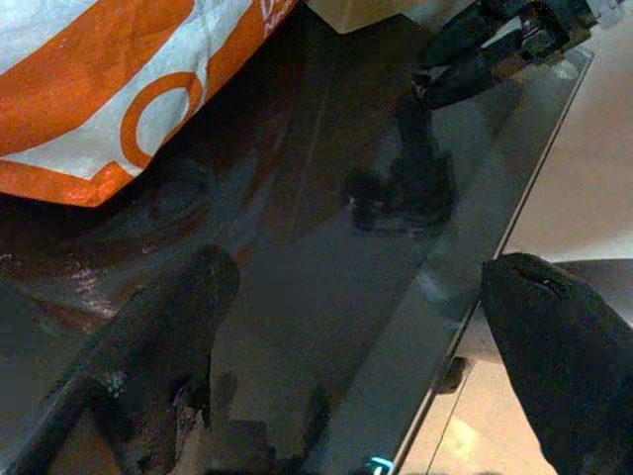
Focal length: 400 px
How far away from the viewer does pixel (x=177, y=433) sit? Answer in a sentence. Pixel (x=177, y=433) appears at a camera distance of 7.0cm.
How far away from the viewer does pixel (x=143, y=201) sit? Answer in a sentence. Pixel (x=143, y=201) appears at a camera distance of 23.5cm.
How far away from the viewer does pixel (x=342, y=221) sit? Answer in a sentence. Pixel (x=342, y=221) appears at a camera distance of 25.8cm.
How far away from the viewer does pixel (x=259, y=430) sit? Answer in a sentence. Pixel (x=259, y=430) appears at a camera distance of 19.1cm.
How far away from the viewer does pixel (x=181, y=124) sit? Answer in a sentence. Pixel (x=181, y=124) appears at a camera distance of 23.3cm.
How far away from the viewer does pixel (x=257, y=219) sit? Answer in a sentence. Pixel (x=257, y=219) appears at a camera distance of 24.6cm.
